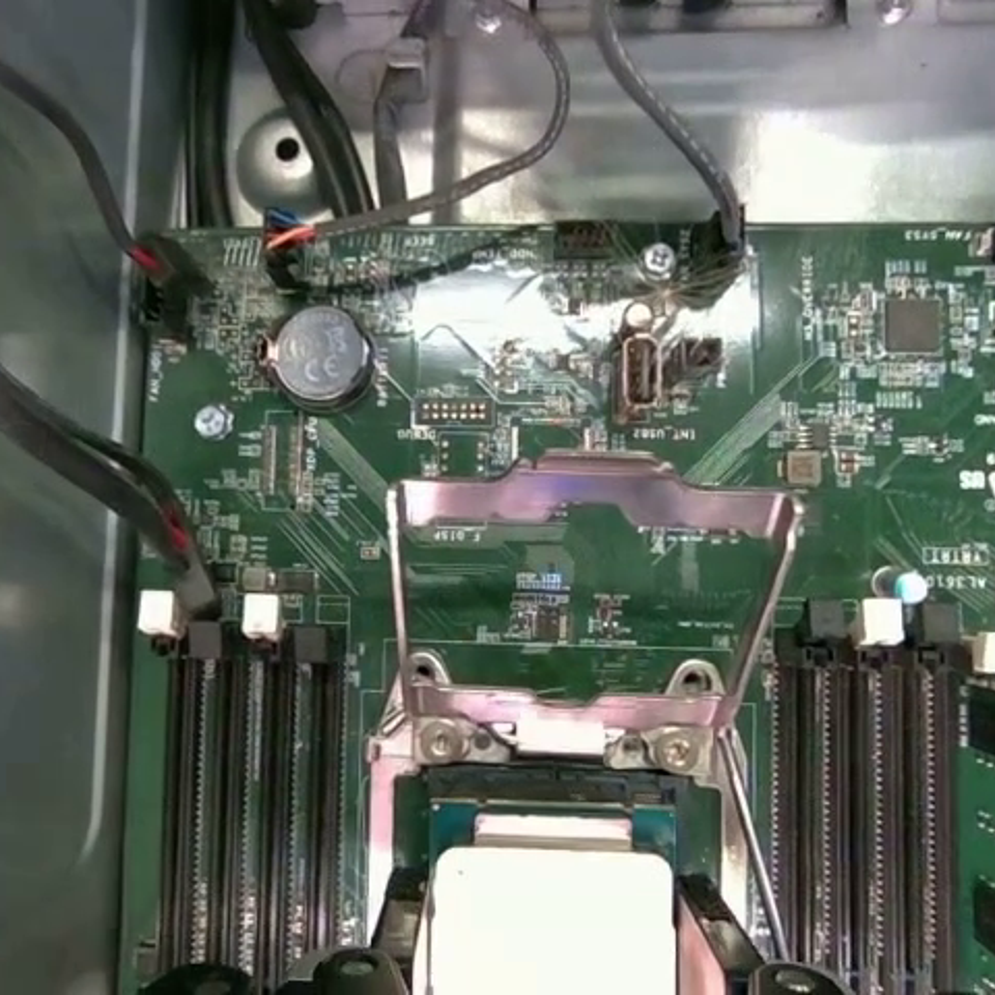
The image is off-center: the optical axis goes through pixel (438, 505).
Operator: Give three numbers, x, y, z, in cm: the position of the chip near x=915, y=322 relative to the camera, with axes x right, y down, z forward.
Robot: (9.8, -3.8, 16.9)
